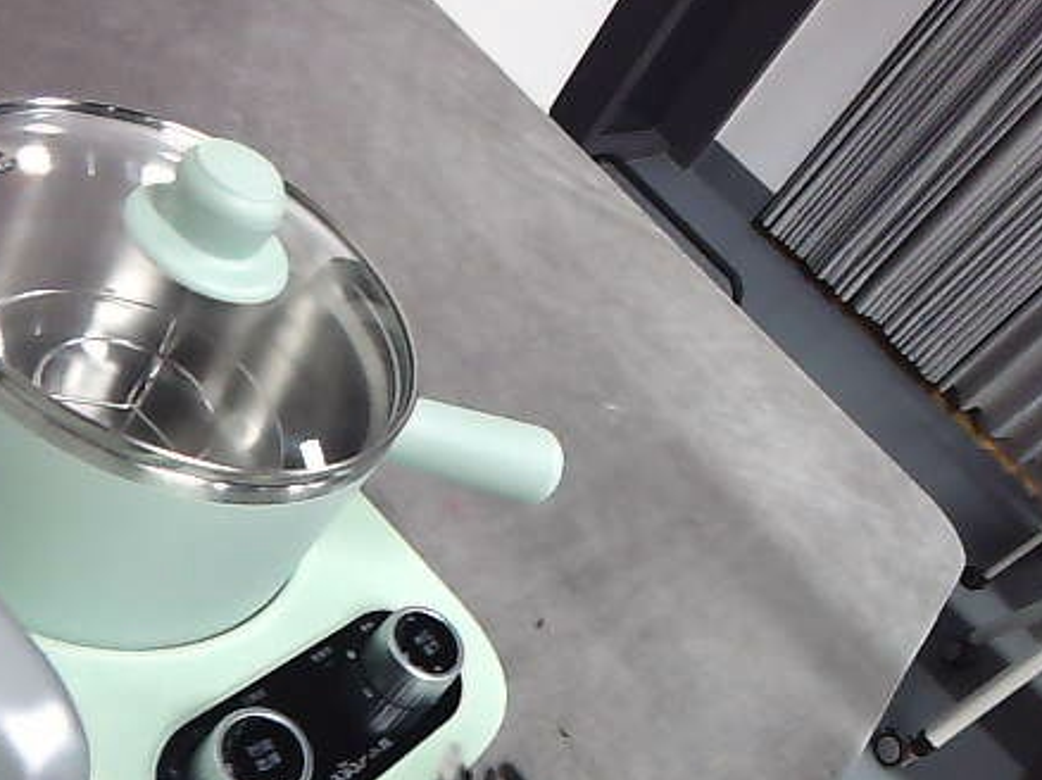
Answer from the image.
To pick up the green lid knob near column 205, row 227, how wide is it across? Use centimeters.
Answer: 4.2 cm
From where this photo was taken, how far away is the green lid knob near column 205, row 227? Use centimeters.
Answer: 30.1 cm
